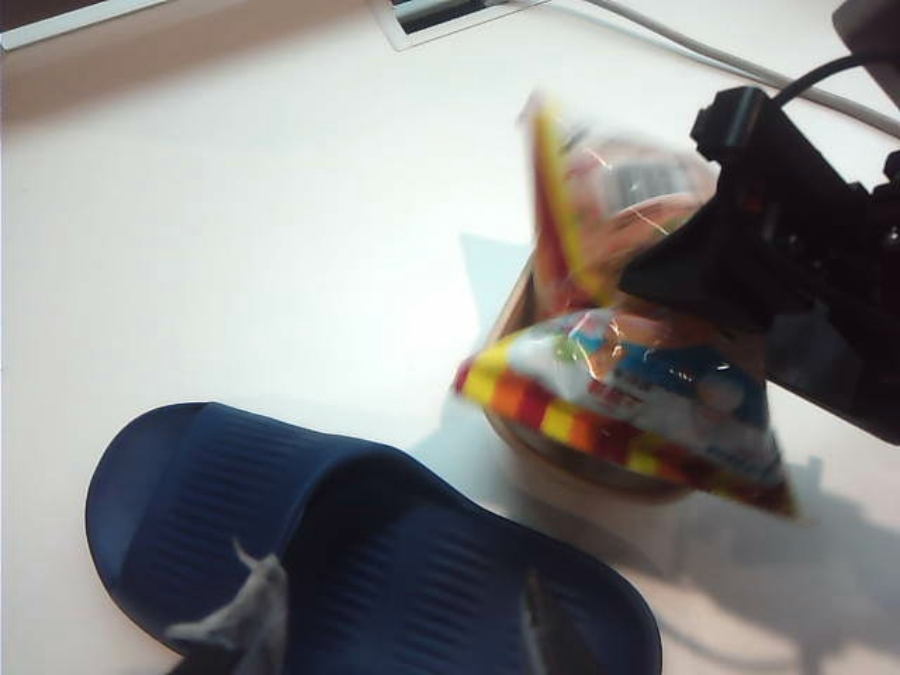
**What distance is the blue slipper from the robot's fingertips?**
Something like 21.3 cm.

